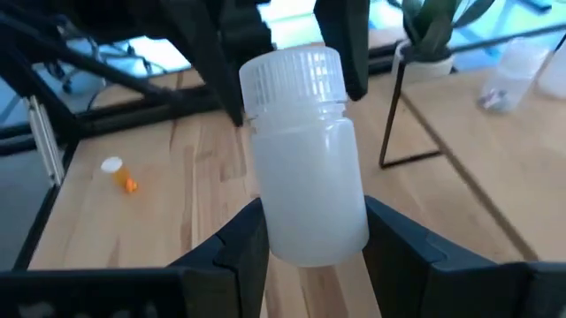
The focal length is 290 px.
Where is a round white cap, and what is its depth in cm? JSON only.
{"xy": [292, 78], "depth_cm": 8.3}
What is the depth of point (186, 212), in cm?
42.0
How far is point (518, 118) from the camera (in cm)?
27.0
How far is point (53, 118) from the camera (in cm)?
50.4
